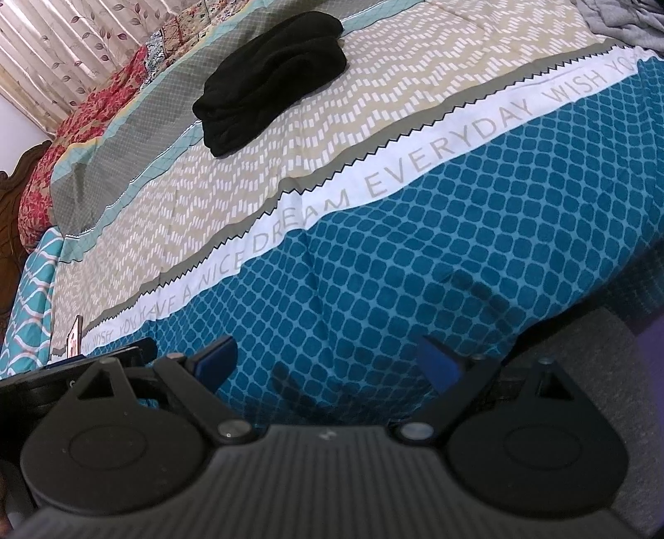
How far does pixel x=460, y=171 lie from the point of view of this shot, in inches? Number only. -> 5.7
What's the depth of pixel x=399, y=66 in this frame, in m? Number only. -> 0.217
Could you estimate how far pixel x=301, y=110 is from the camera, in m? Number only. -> 0.262
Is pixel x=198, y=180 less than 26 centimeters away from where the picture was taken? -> No
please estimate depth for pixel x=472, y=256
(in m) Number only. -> 0.122
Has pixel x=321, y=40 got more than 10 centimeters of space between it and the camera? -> Yes
